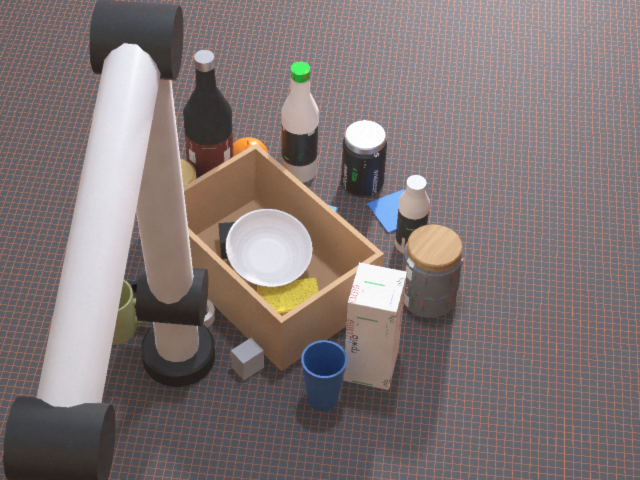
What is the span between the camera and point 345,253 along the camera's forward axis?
2137 mm

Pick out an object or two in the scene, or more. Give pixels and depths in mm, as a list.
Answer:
- jar [363, 158]: 2220 mm

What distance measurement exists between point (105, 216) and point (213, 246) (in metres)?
0.81

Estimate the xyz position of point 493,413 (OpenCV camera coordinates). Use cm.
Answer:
(25.4, 25.4, 202.2)

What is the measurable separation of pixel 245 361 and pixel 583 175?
70.0 centimetres

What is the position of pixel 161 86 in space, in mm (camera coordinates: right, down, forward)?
(-180, -174, 1565)

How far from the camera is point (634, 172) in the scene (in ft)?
7.69

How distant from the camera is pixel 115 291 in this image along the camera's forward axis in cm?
138.9

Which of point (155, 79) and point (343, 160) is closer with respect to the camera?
point (155, 79)

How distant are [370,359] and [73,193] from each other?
615 mm

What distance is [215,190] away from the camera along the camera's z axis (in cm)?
218.9

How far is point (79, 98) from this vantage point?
2.43 meters

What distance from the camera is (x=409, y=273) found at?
2.07 meters

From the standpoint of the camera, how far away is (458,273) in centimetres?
207.5

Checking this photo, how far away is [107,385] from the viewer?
6.694ft

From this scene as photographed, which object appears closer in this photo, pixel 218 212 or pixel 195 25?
pixel 218 212

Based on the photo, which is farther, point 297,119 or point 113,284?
point 297,119

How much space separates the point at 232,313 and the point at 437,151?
0.50 meters
